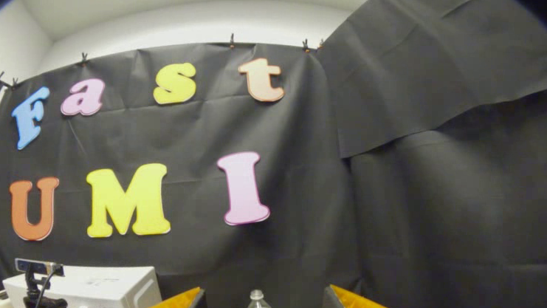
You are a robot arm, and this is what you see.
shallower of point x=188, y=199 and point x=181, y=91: Point x=188, y=199.
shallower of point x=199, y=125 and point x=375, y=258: Point x=375, y=258.
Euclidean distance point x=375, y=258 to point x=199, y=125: 0.920 meters.
